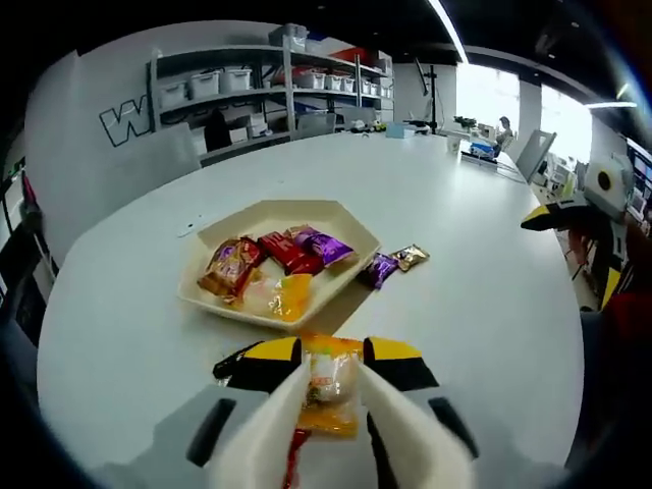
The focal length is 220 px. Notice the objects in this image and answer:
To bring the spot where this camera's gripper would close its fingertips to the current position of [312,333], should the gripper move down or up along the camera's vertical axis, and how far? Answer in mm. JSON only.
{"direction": "down", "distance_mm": 21}

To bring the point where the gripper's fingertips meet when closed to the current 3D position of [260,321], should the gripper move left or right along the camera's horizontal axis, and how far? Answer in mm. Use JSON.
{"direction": "left", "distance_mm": 45}

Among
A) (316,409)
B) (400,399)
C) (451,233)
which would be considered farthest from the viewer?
(451,233)

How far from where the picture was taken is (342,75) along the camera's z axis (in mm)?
2935

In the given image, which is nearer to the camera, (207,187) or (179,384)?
(179,384)

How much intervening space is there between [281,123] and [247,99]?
2.428ft

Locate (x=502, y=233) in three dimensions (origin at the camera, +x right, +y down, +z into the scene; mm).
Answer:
(277, -18, 264)

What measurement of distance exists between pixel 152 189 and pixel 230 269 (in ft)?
2.910

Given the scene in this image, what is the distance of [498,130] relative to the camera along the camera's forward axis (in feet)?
7.720

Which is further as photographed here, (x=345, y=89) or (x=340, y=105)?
(x=340, y=105)

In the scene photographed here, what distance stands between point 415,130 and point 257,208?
1.461m

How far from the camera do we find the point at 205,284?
0.547ft

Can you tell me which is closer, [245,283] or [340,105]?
[245,283]

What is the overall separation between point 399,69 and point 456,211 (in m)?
5.845

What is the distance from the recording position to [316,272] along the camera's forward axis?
0.680 ft

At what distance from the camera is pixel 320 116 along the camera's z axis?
2.020 m

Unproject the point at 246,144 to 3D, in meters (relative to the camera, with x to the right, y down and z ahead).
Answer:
(-0.862, -1.029, 1.912)

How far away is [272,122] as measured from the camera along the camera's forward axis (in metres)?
2.501

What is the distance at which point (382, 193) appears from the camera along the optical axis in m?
0.395

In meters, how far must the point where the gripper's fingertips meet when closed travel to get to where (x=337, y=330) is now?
0.046

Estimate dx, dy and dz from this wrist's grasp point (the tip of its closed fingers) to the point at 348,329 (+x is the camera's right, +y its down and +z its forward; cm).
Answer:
(1.8, 1.8, 4.1)

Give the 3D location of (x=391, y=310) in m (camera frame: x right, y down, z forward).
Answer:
(0.054, 0.057, 0.178)

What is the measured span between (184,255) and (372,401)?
0.301m

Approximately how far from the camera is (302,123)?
2.069 m

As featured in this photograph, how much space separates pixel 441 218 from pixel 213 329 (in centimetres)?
33.7

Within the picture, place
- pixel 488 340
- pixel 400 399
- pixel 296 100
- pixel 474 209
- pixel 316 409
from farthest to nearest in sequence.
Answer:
pixel 296 100
pixel 474 209
pixel 488 340
pixel 316 409
pixel 400 399

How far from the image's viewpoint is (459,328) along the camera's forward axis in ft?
0.496
